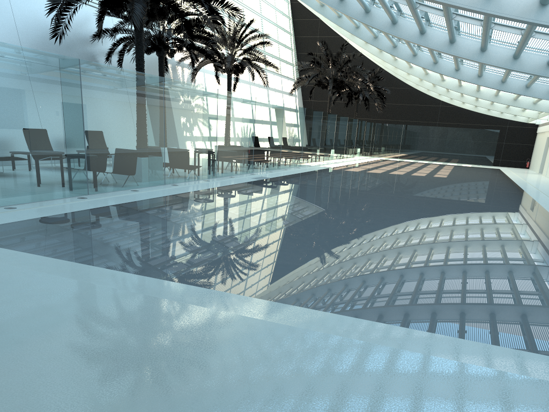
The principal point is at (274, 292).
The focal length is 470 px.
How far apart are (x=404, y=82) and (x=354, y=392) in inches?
1569

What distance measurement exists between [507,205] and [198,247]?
1056 centimetres

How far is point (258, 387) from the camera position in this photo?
2991 millimetres

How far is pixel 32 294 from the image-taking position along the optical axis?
169 inches

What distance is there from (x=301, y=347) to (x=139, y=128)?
9.42 m

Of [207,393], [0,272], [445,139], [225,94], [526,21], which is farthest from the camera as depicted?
[445,139]

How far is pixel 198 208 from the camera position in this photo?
9528mm

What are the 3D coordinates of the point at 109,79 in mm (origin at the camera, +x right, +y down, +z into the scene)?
(-3531, -4579, 10012)

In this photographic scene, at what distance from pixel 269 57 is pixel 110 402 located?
3637 cm

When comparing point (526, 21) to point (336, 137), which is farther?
point (336, 137)

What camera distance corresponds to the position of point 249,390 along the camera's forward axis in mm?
2949

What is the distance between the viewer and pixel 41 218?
7.68 m

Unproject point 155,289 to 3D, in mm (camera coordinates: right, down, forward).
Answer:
(-1196, -36, 4709)

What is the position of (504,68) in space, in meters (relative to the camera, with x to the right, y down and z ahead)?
(6.94, -6.78, 14.11)

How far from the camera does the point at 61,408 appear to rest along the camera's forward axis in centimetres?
264

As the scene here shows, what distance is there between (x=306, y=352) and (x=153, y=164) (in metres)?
9.77

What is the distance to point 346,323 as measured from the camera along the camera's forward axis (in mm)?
4180

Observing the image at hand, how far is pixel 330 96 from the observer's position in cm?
2733

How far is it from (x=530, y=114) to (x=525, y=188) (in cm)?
1340

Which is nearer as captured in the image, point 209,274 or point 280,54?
point 209,274

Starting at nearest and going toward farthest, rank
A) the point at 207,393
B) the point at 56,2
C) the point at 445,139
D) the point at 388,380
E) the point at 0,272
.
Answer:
the point at 207,393
the point at 388,380
the point at 0,272
the point at 56,2
the point at 445,139

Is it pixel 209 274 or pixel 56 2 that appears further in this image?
pixel 56 2

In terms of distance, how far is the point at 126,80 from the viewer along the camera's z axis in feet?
34.5
